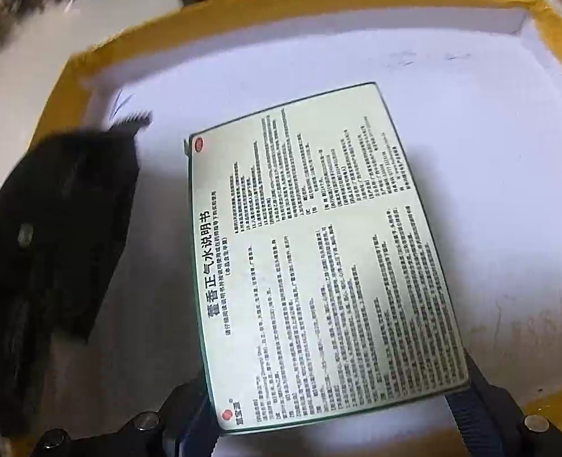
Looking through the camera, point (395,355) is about 7.8 cm away.
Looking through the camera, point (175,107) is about 20.0 cm away.
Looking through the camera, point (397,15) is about 18.9 cm away.
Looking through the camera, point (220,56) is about 21.3 cm away.
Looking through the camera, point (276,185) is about 10.7 cm away.
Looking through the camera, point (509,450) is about 5.3 cm away.
